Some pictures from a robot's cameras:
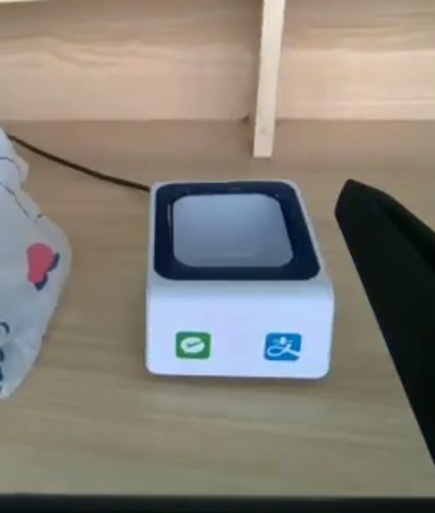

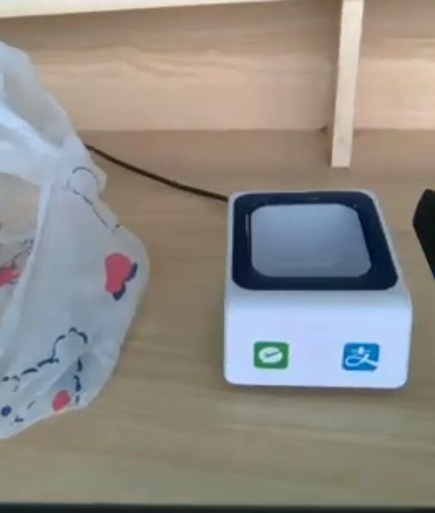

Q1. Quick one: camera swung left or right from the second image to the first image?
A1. Right.

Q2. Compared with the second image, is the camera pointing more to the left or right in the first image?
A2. Right.

